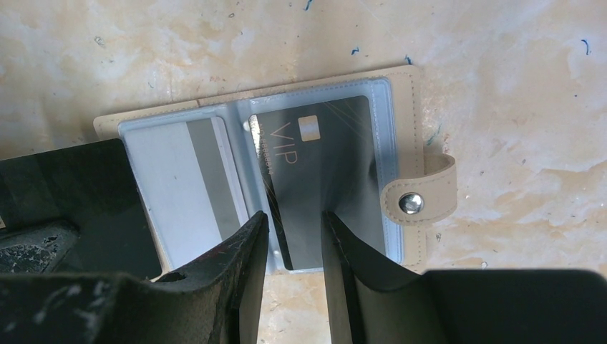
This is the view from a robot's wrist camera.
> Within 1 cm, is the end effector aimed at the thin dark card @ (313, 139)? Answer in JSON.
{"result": false}
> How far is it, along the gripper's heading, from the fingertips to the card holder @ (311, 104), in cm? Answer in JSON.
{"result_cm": 3.7}
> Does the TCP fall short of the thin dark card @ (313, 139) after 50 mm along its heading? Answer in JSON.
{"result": false}
